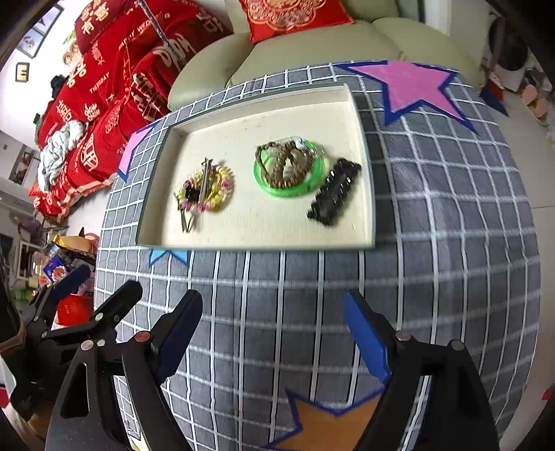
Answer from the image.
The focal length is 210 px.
Measure the straight-line distance from the spot at pixel column 265, row 279 to the spot at pixel column 277, row 145.
1. 29.9 centimeters
2. 14.6 centimeters
3. 7.1 centimeters
4. 3.5 centimeters
2
Measure the straight-line distance from the spot at pixel column 372, row 299 to the spot at pixel column 91, row 254.
1. 94.7 centimeters
2. 11.9 centimeters
3. 23.8 centimeters
4. 47.5 centimeters
1
Measure the straight-line distance from the spot at pixel column 331, row 65 to the spot at pixel column 290, row 121.
1. 22.4 centimeters
2. 15.8 centimeters
2
Need to know if the spot at pixel column 372, row 299 is further from the camera than the spot at pixel column 265, row 279.
1. Yes
2. No
2
Checking: how far is the spot at pixel column 285, row 330 from my camera right now?
1. 5.7 centimeters
2. 19.6 centimeters
3. 10.6 centimeters
2
Camera distance of the spot at pixel column 331, row 65?
1. 13.3 centimeters
2. 6.8 centimeters
3. 26.3 centimeters
4. 3.4 centimeters
3
Find the distance between the spot at pixel column 290, row 121 and the camera.
1. 25.3 centimeters
2. 53.5 centimeters
1
